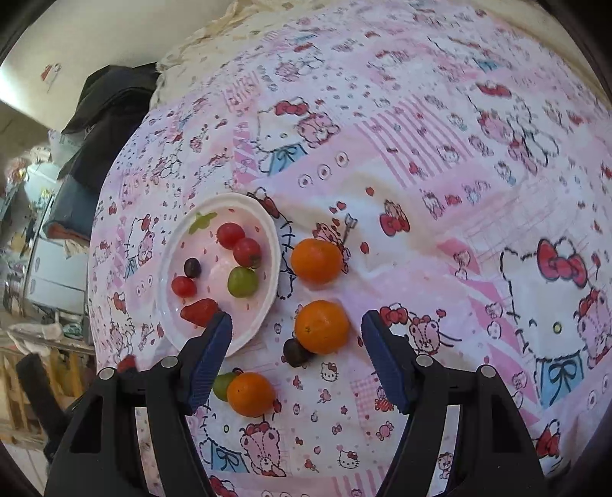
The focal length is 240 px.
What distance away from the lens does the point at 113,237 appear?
1.288 ft

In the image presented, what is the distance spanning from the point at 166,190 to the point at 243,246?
0.25 meters

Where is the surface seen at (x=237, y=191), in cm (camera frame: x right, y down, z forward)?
(-7.0, -7.5, 27.0)

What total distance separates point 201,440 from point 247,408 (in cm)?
9.9

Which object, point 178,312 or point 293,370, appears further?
point 178,312

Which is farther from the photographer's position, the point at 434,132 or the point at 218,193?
the point at 218,193

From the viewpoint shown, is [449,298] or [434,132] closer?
[449,298]

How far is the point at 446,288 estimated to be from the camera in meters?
0.15

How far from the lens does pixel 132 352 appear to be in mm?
298

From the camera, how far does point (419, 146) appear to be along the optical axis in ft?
0.59

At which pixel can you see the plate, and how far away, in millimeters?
(166, 306), 278 millimeters

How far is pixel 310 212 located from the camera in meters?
0.22

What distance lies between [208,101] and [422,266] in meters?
0.53

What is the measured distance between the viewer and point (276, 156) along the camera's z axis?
268 millimetres

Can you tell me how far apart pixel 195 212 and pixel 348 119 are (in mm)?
228

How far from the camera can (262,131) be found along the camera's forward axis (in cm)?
29.6

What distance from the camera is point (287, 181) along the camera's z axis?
0.804ft

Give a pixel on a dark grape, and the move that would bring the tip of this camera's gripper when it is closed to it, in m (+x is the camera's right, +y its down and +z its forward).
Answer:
(295, 352), offset (-0.002, 0.046, 0.058)

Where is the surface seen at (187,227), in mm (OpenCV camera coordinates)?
(-152, -37, 303)

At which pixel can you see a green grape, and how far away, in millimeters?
(224, 385), 200 millimeters
